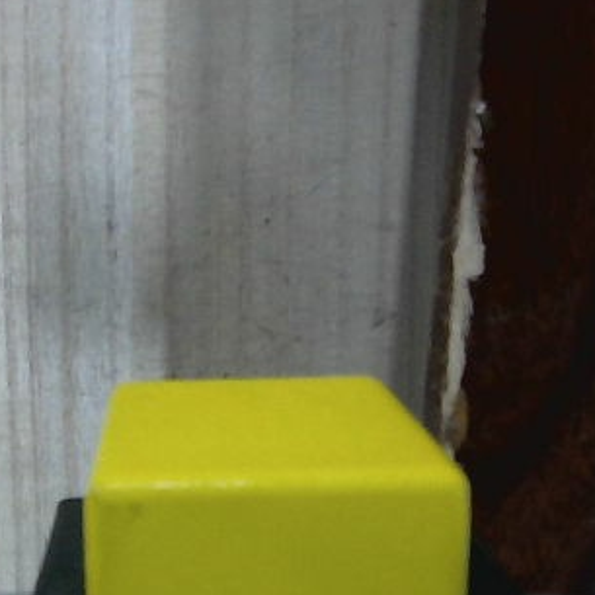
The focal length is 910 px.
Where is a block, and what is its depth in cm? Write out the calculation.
Pixel: (277, 521)
Endpoints: (86, 552), (467, 552)
Span in the image = 467 - 86 = 381 px
Real span ≈ 5.2 cm
Depth = focal length · real span / span in the image = 910 · 5.2 / 381 = 12.4 cm
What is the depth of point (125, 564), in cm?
12.4
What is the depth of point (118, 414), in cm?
15.1
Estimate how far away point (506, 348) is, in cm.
16.3
